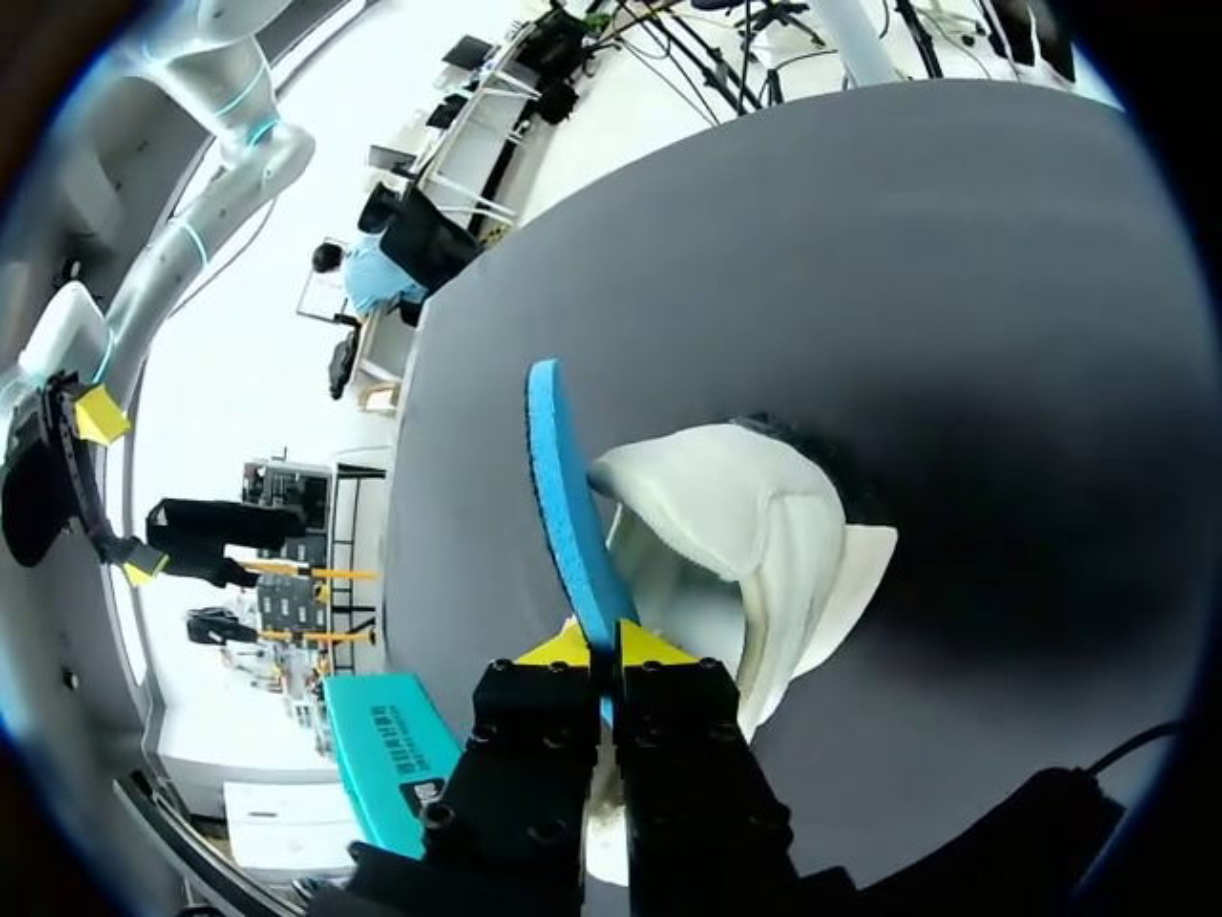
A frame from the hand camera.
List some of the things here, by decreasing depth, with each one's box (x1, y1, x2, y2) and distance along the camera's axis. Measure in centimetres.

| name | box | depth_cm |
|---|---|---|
| black metal rack | [327, 462, 386, 674] | 257.2 |
| computer monitor | [367, 145, 418, 178] | 186.8 |
| black office chair | [380, 185, 483, 296] | 168.9 |

